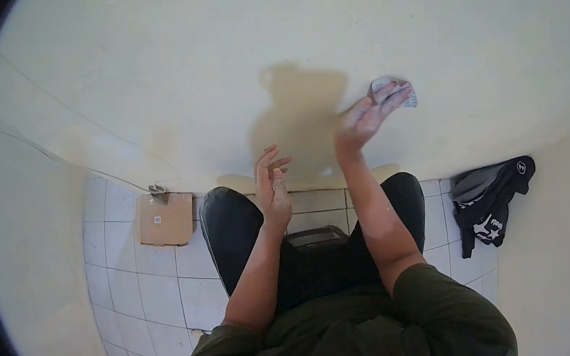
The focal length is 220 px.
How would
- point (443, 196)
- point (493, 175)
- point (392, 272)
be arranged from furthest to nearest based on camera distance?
point (443, 196)
point (493, 175)
point (392, 272)

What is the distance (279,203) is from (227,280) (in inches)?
9.78

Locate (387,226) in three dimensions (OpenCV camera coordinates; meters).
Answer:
(0.187, 0.090, 0.371)

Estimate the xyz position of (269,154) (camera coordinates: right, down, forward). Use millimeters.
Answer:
(-30, -45, 419)

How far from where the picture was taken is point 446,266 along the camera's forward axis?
935 millimetres

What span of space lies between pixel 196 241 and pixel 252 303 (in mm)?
736

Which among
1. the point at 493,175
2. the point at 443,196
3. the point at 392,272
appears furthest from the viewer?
the point at 443,196

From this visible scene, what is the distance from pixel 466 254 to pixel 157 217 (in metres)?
1.679

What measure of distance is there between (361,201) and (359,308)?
0.195 metres

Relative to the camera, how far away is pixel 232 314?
38.2 centimetres

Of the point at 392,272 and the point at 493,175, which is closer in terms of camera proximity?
the point at 392,272

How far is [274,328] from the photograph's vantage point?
34.1 centimetres

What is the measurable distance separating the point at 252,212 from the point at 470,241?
119.4 cm

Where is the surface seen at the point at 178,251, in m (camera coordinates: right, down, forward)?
(-0.544, 0.366, 0.983)

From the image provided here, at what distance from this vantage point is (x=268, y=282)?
1.286 ft

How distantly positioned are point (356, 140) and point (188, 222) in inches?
34.28

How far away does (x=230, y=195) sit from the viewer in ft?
1.953

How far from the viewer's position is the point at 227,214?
0.555 metres

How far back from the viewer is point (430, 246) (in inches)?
40.01

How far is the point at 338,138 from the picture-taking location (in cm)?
37.7

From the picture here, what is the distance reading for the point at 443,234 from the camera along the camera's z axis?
3.209ft

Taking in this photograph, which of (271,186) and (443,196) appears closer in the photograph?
(271,186)
